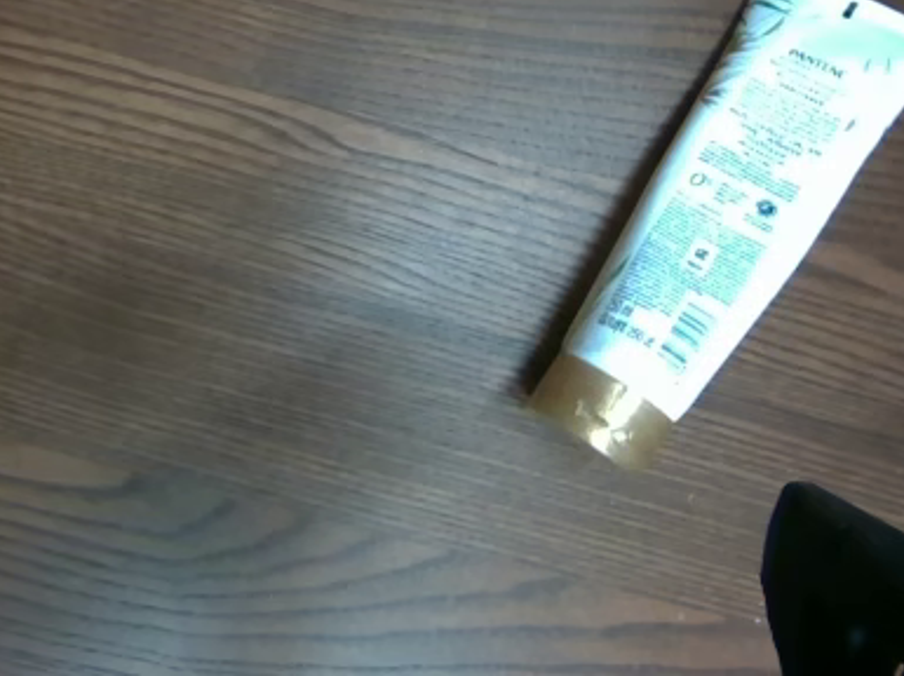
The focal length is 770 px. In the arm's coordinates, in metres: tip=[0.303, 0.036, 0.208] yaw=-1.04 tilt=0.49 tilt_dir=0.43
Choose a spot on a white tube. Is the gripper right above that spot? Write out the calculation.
White tube: at (830, 62)
Going straight down, the gripper lands at: (321, 355)
Error right in the image: about 0.192 m
Error up in the image: about 0.114 m
Image right, in the arm's axes = (cos(yaw), sin(yaw)) = (cos(-1.04), sin(-1.04)) = (0.506, -0.862)
Image up, in the arm's axes = (-sin(yaw), cos(yaw)) = (0.862, 0.506)
Move = error right * image right + error up * image up = 0.192 * (0.506, -0.862) + 0.114 * (0.862, 0.506) = (0.195, -0.108) m
New position = tip + move = (0.303, 0.036) + (0.195, -0.108) = (0.498, -0.072) m
Distance to move = sqrt(0.195^2 + (-0.108)^2) = 0.223 m
Lined up (within 0.02 m)? 0.223 >= 0.02, so no
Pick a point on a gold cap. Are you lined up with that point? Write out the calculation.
Gold cap: at (599, 409)
Going straight down, the gripper lands at: (321, 355)
Error right in the image: about 0.098 m
Error up in the image: about -0.015 m
Image right, in the arm's axes = (cos(yaw), sin(yaw)) = (cos(-1.04), sin(-1.04)) = (0.506, -0.862)
Image up, in the arm's axes = (-sin(yaw), cos(yaw)) = (0.862, 0.506)
Move = error right * image right + error up * image up = 0.098 * (0.506, -0.862) + (-0.015) * (0.862, 0.506) = (0.037, -0.092) m
New position = tip + move = (0.303, 0.036) + (0.037, -0.092) = (0.340, -0.056) m
Distance to move = sqrt(0.037^2 + (-0.092)^2) = 0.099 m
Lined up (within 0.02 m)? 0.099 >= 0.02, so no
